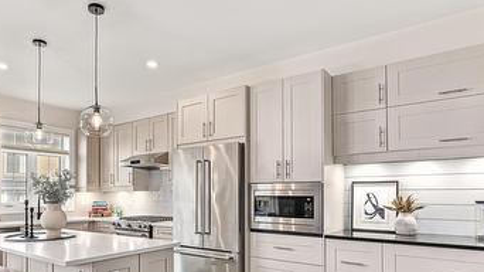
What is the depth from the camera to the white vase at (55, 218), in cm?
296.7
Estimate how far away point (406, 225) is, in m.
3.080
